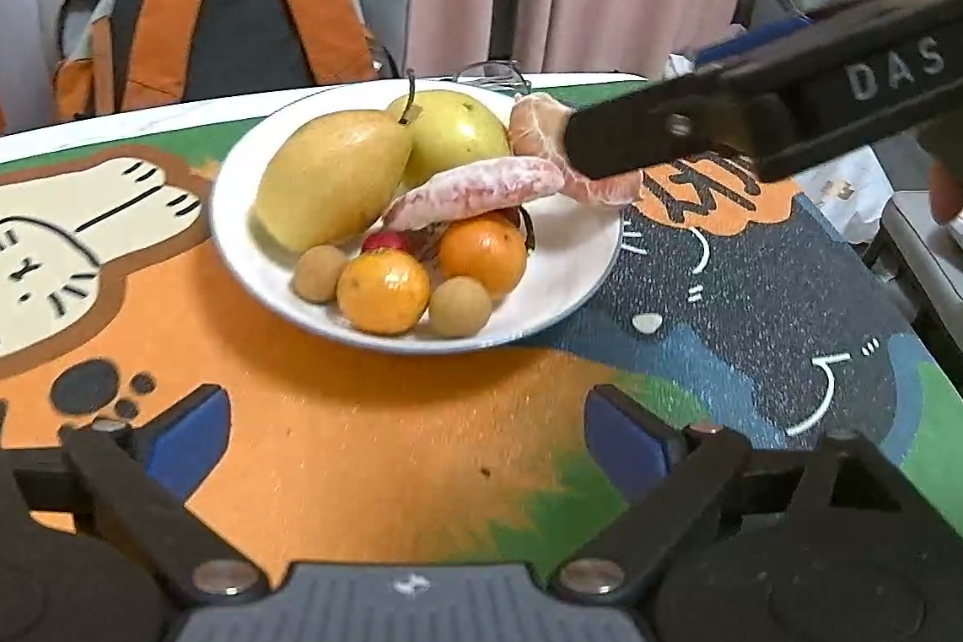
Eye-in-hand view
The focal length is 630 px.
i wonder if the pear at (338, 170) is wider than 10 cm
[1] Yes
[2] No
[2] No
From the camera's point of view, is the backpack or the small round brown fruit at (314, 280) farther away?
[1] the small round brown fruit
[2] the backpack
[2] the backpack
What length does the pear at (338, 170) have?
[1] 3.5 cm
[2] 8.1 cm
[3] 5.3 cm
[2] 8.1 cm
